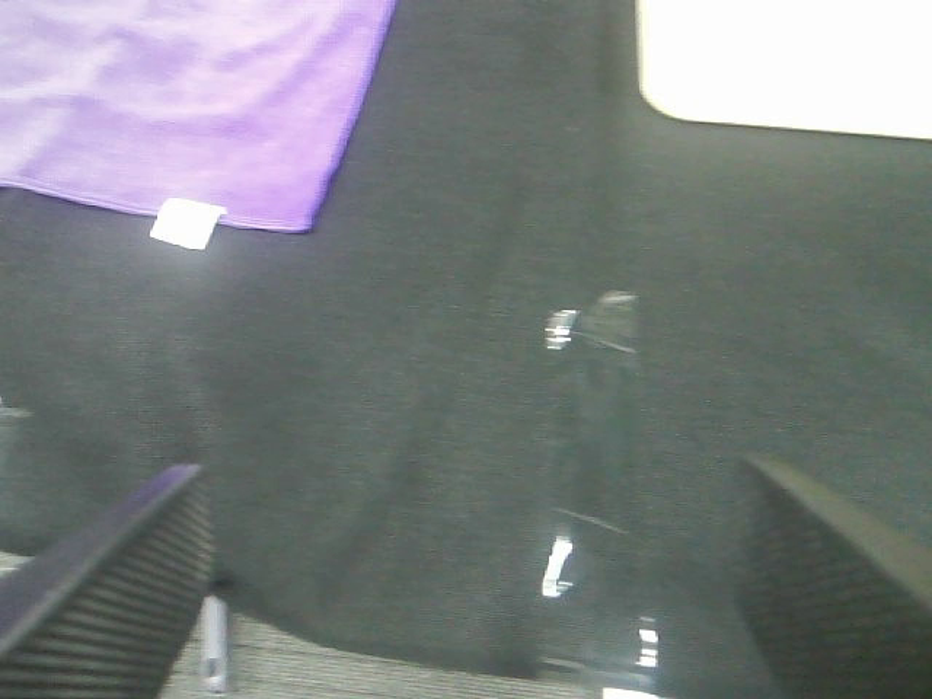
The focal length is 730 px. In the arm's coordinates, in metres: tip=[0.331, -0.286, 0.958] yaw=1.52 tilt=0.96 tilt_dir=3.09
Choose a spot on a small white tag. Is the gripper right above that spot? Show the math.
Small white tag: pixel (187, 222)
Going straight down, the gripper lands at: (448, 696)
Error right in the picture ≈ -0.153 m
Error up in the picture ≈ 0.243 m
Picture right, in the arm's axes = (cos(yaw), sin(yaw)) = (cos(1.52), sin(1.52)) = (0.051, 0.999)
Picture up, in the arm's axes = (-sin(yaw), cos(yaw)) = (-0.999, 0.051)
Move = error right · picture right + error up · picture up = -0.153 · (0.051, 0.999) + 0.243 · (-0.999, 0.051) = (-0.251, -0.140) m
Target = tip + move = (0.331, -0.286) + (-0.251, -0.140) = (0.080, -0.426) m
Length of the move = √((-0.251)² + (-0.140)²) = 0.287 m
Lined up (within 0.02 m)? 0.287 ≥ 0.02, so no
